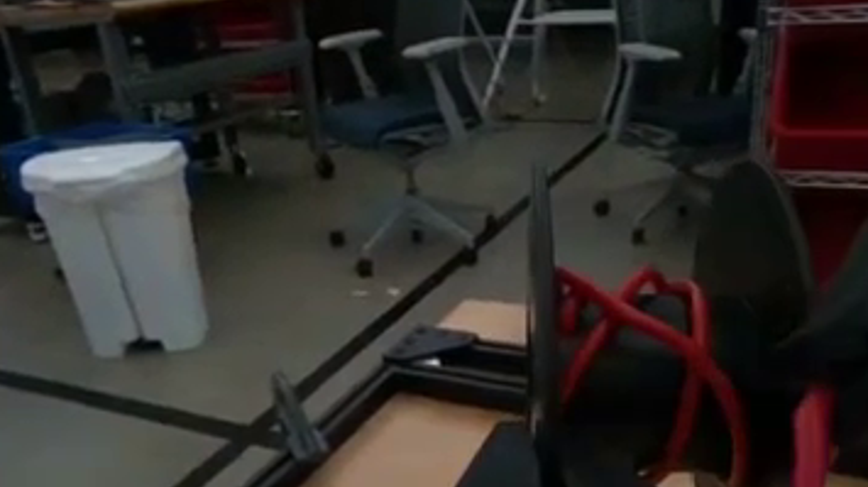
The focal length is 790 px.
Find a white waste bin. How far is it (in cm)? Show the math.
Position in the image: (111, 189)
Edges: (101, 145), (126, 347)
Span in pixels = √((126 − 101)² + (347 − 145)²) = 204 px
True span ≈ 61.4 cm
Distance from the camera = focal length × true span ÷ span in pixels = 790 × 61.4 ÷ 204 = 237.8 cm
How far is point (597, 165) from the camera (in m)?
3.876
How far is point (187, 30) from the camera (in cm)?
358.1
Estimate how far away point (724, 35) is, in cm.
301.9
